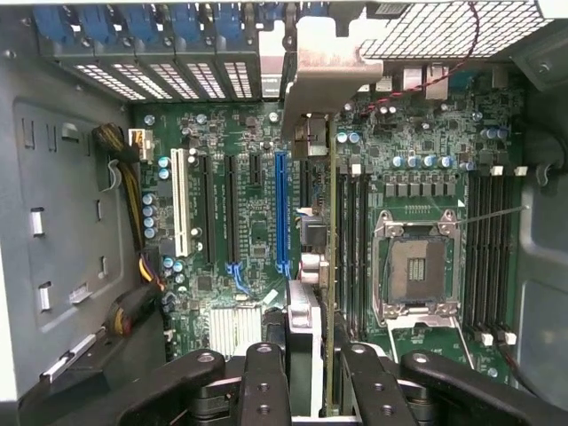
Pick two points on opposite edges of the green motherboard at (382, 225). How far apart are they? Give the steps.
Actual span: about 31.6 cm
Edge pixels: (148, 223), (518, 227)
Apparent span = sqrt((518 - 148)^2 + (227 - 223)^2) = 370 px
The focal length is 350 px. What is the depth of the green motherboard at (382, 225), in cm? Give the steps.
Distance from the camera = focal length * actual span / apparent span = 350 * 31.6 / 370 = 29.9 cm
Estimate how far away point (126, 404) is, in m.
0.079
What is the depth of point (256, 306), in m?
0.299
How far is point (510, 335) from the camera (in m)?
0.294
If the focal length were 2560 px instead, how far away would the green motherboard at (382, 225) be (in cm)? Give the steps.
Distance from the camera = focal length * actual span / apparent span = 2560 * 31.6 / 370 = 218.6 cm
